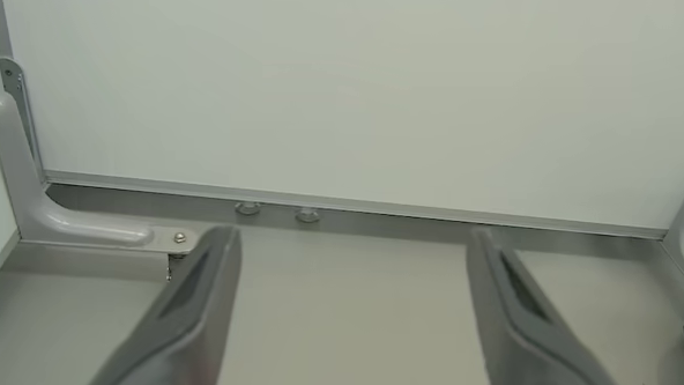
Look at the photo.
[INFO] the spot at pixel [83, 325] vs the spot at pixel [376, 256] farther: The spot at pixel [376, 256].
[INFO] Distance (the spot at pixel [243, 169], the spot at pixel [385, 205]): 21.9 centimetres.
[INFO] point-to-point distance the spot at pixel [376, 256]–the spot at pixel [621, 31]: 45.5 centimetres.
[INFO] far object the spot at pixel [243, 169] vs the spot at pixel [42, 361]: The spot at pixel [243, 169].
[INFO] the spot at pixel [385, 205] distance from lens: 86.5 centimetres.
[INFO] lens-to-spot at pixel [621, 31] distance: 73.8 centimetres.
